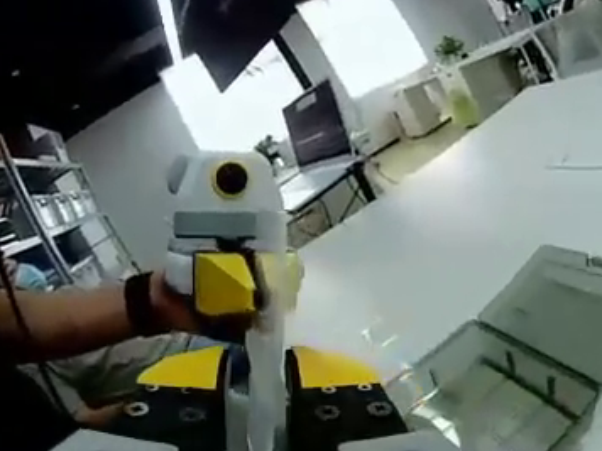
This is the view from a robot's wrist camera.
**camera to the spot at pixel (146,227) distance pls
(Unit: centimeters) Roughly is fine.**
421

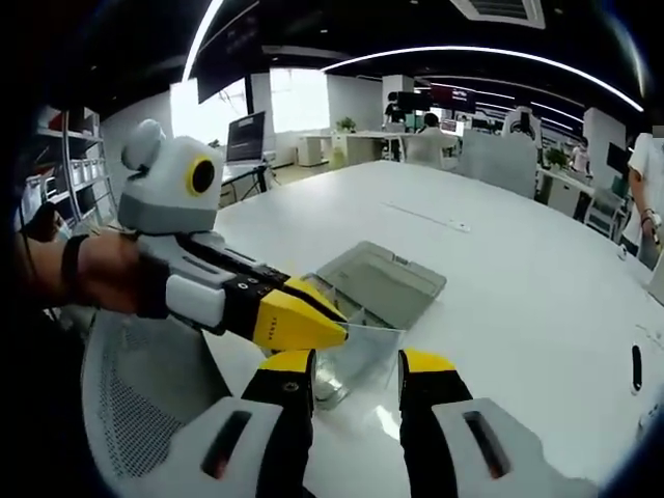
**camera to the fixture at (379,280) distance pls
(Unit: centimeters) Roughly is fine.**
32

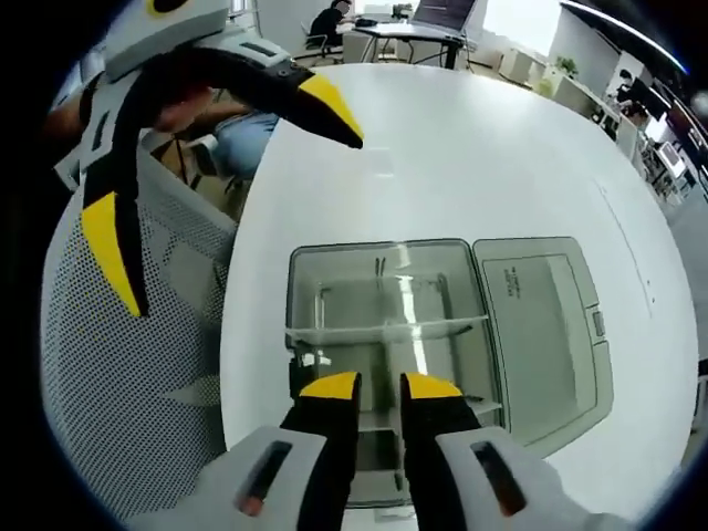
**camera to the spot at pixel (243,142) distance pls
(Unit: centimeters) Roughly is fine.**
64

